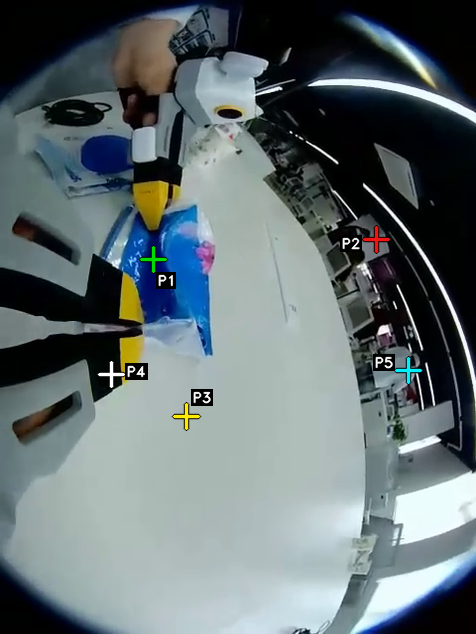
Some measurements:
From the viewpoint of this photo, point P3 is 14 centimeters away.
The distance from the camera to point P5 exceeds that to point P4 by 170 centimeters.
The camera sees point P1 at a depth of 15 centimeters.
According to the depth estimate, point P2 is 446 centimeters from the camera.
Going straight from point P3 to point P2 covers 639 centimeters.
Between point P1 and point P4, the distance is 11 centimeters.
